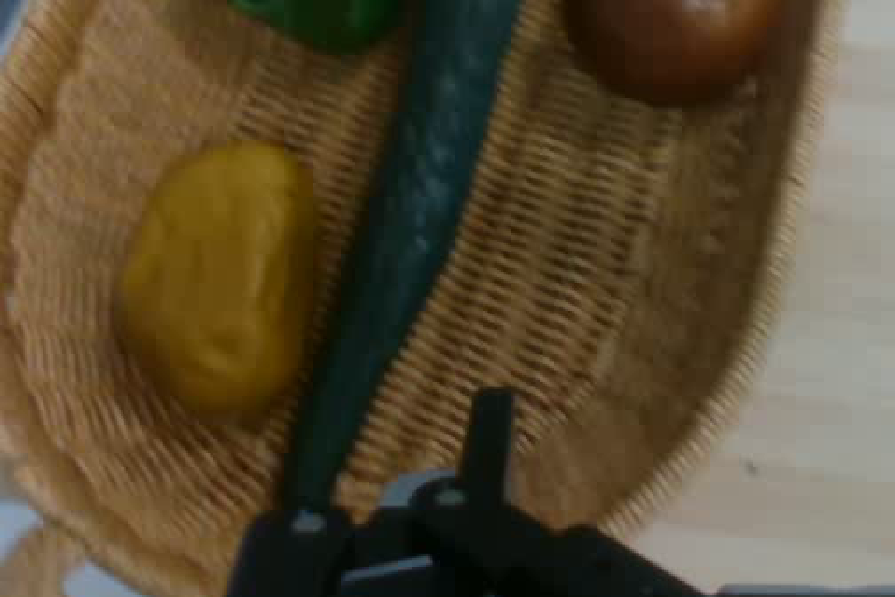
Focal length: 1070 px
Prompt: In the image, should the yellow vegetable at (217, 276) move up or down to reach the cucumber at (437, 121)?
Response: up

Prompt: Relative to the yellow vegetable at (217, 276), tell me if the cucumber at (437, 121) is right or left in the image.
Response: right

